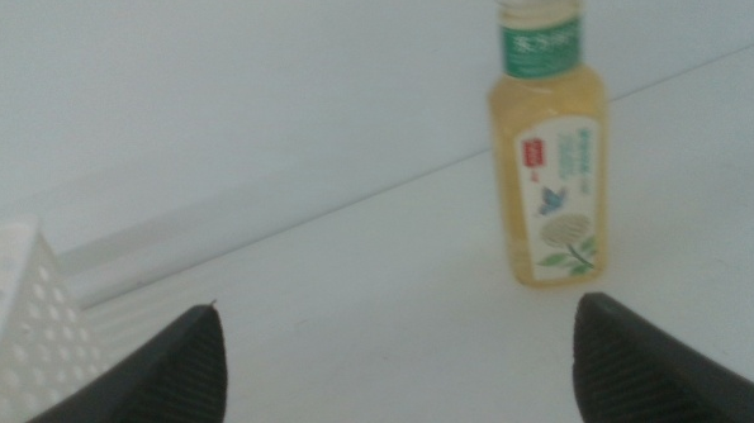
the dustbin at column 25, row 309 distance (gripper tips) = 23.3 centimetres
